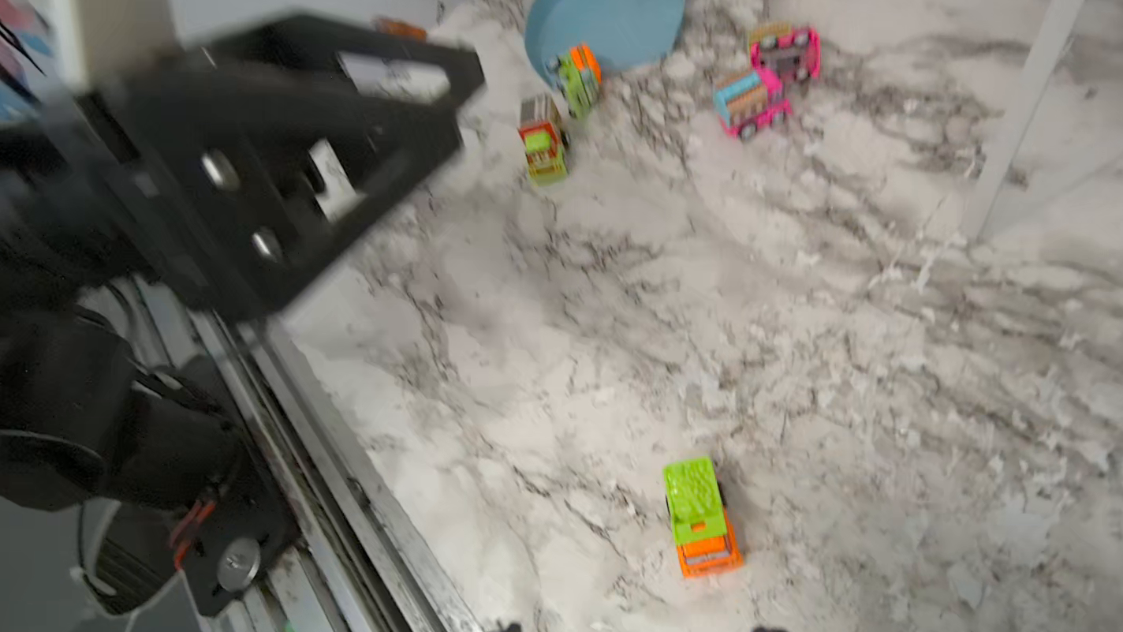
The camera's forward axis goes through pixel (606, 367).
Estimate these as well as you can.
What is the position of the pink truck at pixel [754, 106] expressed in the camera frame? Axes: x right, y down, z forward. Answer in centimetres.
(9.0, -16.1, 35.4)
